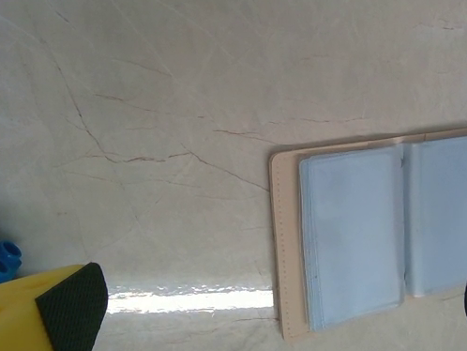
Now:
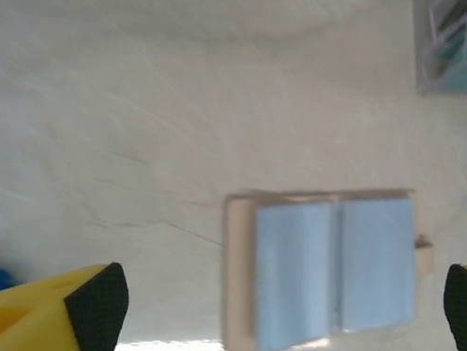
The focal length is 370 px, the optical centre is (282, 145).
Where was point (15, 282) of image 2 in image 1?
out of view
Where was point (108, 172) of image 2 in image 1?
[115, 85]
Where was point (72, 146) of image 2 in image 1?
[64, 47]
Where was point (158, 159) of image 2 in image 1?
[182, 70]
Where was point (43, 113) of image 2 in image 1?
out of view
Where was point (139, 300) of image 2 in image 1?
[161, 257]
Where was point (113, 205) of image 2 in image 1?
[124, 131]
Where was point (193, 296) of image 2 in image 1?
[229, 251]
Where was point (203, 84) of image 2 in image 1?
out of view
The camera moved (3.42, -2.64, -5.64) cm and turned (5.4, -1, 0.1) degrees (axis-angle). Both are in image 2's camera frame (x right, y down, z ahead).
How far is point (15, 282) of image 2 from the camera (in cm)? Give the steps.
In image 1: out of view, so can't triangulate
Estimated depth: about 20.0 cm
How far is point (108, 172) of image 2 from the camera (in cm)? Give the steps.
In image 1: (115, 85)
Lens distortion: small
With the camera's turn undone = (115, 85) rotated by (-5.4, 1, -0.1) degrees = (124, 121)
Shift in y = 121 - 172 = -51 px
Pixels from centre = 121 - 145 = -24 px
Depth = (focal length * move down - pixels from centre * move ahead) / shift = (370 * (-2.64) - (-24) * (-5.64)) / (-51) = (-976.8 - 135.36) / (-51) = -1112.16 / (-51) = 21.8 cm
